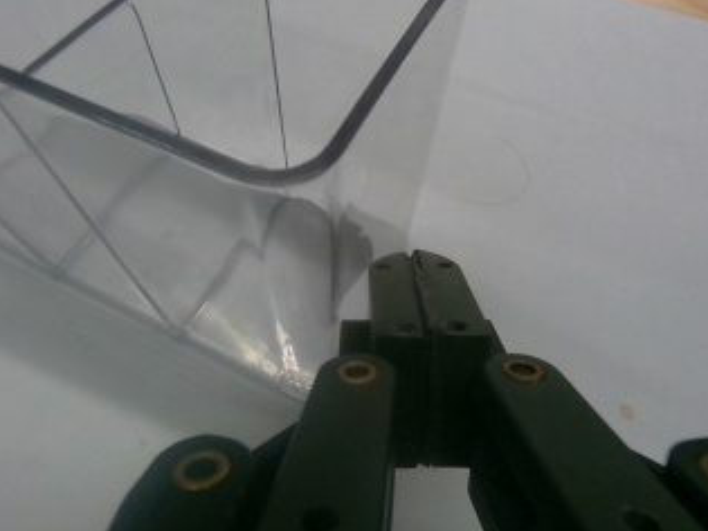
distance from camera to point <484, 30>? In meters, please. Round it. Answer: 0.21 meters.
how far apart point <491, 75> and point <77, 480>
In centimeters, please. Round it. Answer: 19 centimeters.
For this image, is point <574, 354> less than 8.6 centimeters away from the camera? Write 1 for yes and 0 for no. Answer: 0
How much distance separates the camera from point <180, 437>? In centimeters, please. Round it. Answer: 12 centimeters.
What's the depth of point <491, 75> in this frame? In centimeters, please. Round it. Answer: 19 centimeters.
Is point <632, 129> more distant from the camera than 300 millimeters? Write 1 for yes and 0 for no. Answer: 0
